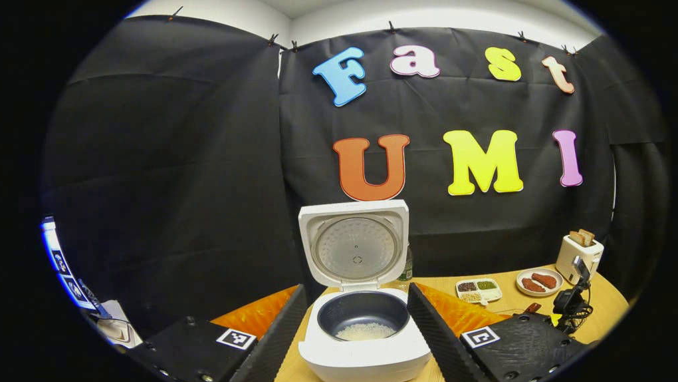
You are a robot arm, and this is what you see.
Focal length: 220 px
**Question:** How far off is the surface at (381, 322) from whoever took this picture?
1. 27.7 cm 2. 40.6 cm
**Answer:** 2.

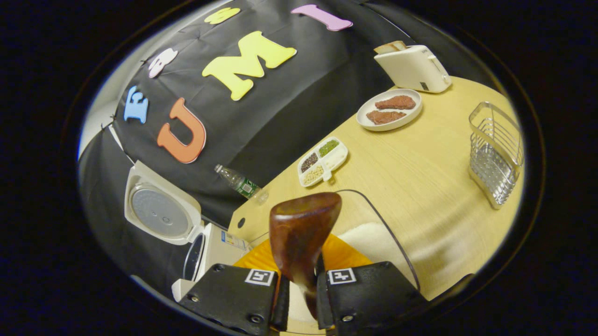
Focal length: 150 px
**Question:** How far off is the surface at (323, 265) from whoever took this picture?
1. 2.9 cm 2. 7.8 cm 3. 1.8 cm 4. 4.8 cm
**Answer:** 2.

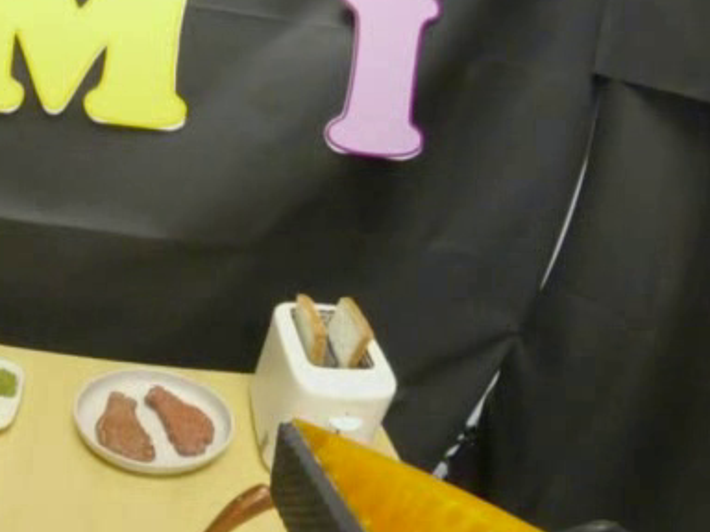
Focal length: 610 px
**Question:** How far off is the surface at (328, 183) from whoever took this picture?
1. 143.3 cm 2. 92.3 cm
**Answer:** 2.

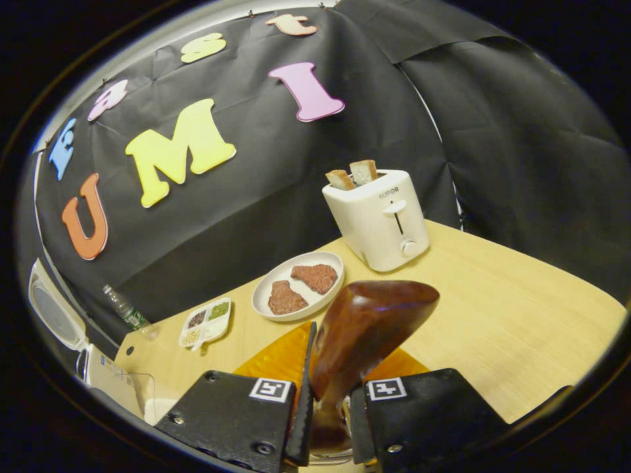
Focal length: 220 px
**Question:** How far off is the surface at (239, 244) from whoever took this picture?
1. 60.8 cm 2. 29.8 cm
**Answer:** 1.

